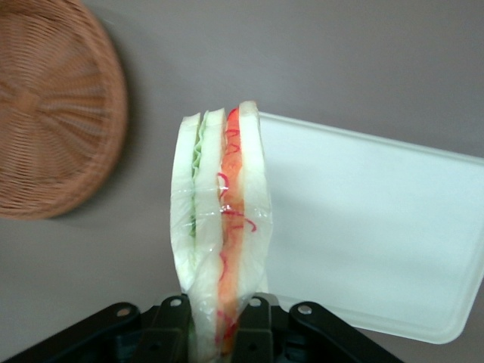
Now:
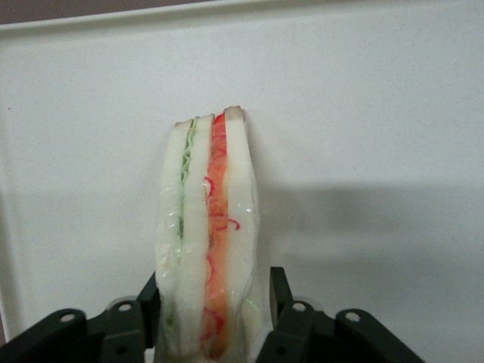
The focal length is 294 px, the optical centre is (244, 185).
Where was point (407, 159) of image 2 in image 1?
[435, 228]
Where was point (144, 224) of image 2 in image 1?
[298, 227]
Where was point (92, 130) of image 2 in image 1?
[287, 173]
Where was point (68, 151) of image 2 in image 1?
[269, 180]
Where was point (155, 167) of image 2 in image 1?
[314, 200]
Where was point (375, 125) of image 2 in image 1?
[426, 209]
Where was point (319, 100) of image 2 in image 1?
[405, 191]
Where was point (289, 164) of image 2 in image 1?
[381, 216]
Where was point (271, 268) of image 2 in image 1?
on the gripper
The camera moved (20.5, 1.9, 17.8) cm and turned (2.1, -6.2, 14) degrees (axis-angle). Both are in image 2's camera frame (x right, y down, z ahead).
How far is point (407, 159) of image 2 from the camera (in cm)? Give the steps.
In image 1: (435, 228)
Lens distortion: small
Without the rotation = (435, 228) rotated by (-2.1, 6.2, -14) degrees = (491, 187)
Parallax in x = 491 − 407 = 84 px
Pixels from centre = 491 − 244 = 247 px
Depth = (focal length × move right − pixels from centre × move ahead) / parallax = (294 × 20.5 − 247 × 17.8) / 84 = (6027 − 4396.6) / 84 = 1630.4 / 84 = 19.4 cm
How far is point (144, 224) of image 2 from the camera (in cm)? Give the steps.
In image 1: (298, 227)
Lens distortion: small
Without the rotation = (298, 227) rotated by (-2.1, 6.2, -14) degrees = (342, 221)
Parallax in x = 342 − 144 = 198 px
Pixels from centre = 342 − 244 = 98 px
Depth = (focal length × move right − pixels from centre × move ahead) / parallax = (294 × 20.5 − 98 × 17.8) / 198 = (6027 − 1744.4) / 198 = 4282.6 / 198 = 21.6 cm
